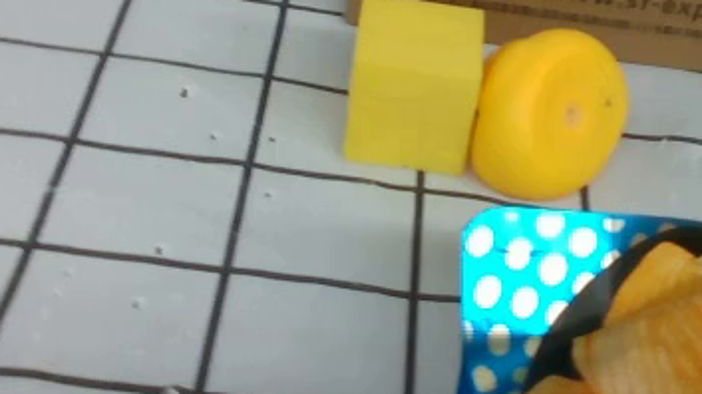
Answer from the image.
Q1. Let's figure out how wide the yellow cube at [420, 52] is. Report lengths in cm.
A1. 3 centimeters

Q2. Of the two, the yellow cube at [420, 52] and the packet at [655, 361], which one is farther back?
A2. the yellow cube

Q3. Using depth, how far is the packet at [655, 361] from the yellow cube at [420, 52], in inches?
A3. 5 inches

